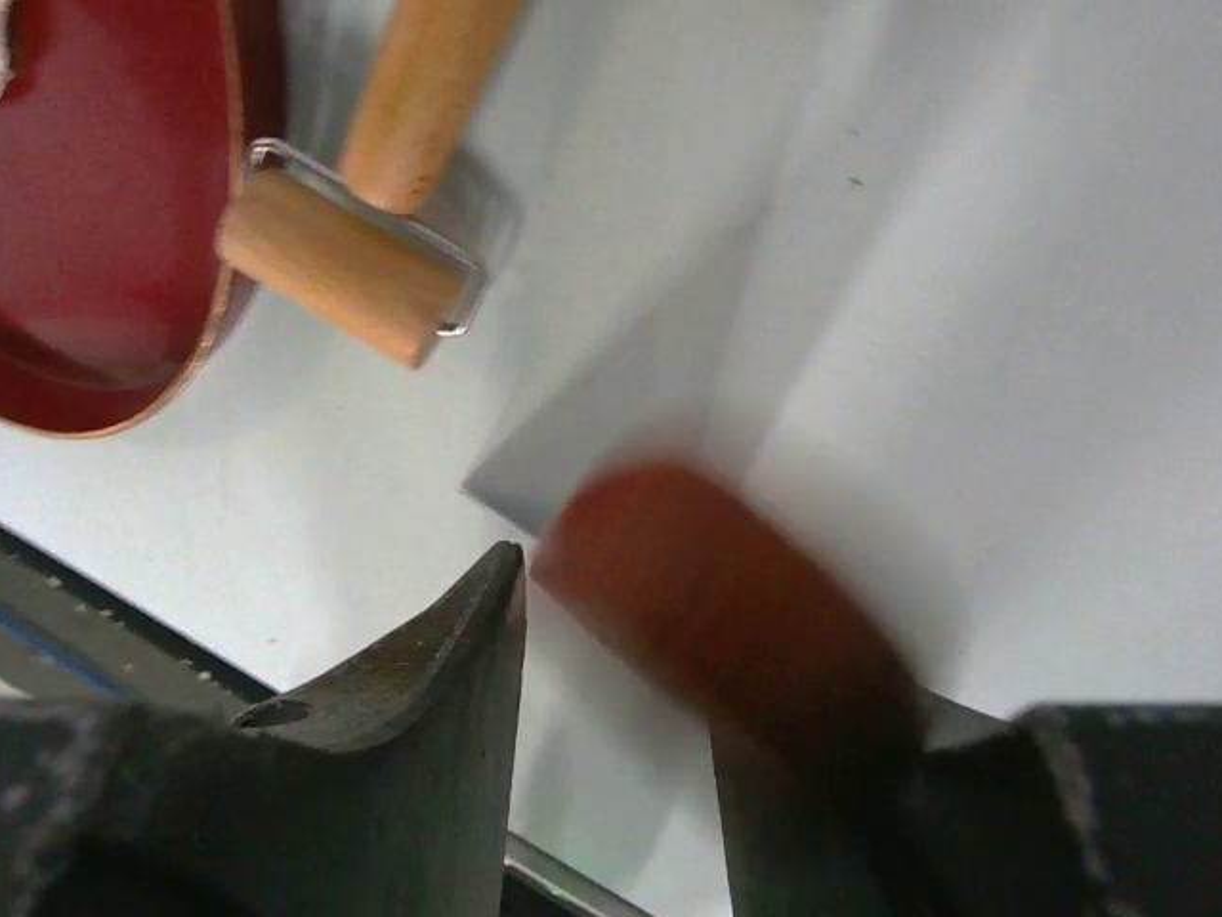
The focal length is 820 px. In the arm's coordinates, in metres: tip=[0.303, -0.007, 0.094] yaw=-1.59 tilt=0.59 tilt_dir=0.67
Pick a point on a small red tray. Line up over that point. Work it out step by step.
Small red tray: pixel (8, 247)
Where the gripper would land: (737, 399)
Gap right in the picture ≈ -0.294 m
Gap up in the picture ≈ 0.019 m
Picture right, in the arm's axes = (cos(yaw), sin(yaw)) = (cos(-1.59), sin(-1.59)) = (-0.019, -1.000)
Picture up, in the arm's axes = (-sin(yaw), cos(yaw)) = (1.000, -0.019)
Move = gap right × picture right + gap up × picture up = -0.294 × (-0.019, -1.000) + 0.019 × (1.000, -0.019) = (0.025, 0.294) m
New position = tip + move = (0.303, -0.007) + (0.025, 0.294) = (0.328, 0.287) m
Distance to move = √(0.025² + 0.294²) = 0.295 m
Lined up before moving (within 0.02 m)? 0.295 ≥ 0.02, so no
